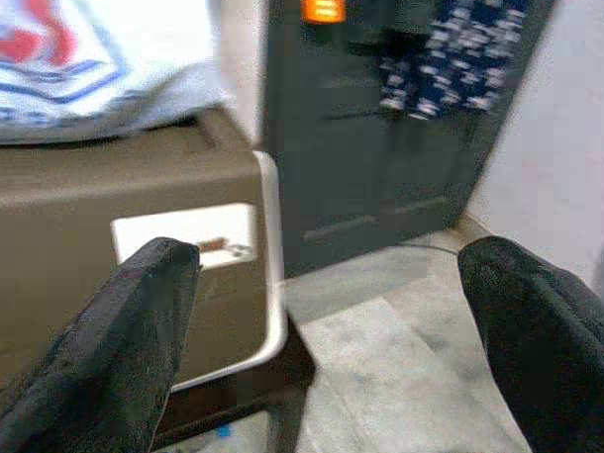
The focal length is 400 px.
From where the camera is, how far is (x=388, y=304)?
1085 millimetres

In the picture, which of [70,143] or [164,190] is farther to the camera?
[70,143]

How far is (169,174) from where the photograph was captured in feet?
0.969

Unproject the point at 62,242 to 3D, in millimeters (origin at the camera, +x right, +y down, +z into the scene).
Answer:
(-160, 11, 269)

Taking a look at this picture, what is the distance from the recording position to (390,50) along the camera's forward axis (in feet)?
2.764

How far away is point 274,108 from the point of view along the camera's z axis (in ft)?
2.681

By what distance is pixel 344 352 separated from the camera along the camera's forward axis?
965 mm

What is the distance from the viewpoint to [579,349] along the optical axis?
0.063 meters

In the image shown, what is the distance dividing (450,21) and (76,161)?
711mm

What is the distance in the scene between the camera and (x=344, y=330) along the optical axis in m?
1.011

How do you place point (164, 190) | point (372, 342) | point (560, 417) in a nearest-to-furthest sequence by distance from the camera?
point (560, 417) < point (164, 190) < point (372, 342)

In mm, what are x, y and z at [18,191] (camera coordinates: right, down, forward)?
(-183, -23, 259)

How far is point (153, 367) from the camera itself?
7.5 cm

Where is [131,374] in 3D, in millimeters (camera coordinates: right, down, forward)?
(-28, 24, 66)

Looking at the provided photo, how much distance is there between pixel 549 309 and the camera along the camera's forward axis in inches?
2.73

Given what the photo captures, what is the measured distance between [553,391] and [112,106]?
0.336 meters

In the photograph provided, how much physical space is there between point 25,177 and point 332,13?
599 mm

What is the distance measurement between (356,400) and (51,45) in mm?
840

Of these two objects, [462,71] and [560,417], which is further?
[462,71]

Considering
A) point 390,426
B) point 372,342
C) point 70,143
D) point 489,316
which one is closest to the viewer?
point 489,316

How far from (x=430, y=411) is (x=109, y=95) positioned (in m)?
0.866

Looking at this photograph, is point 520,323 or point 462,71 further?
point 462,71

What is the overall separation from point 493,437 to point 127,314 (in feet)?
3.238
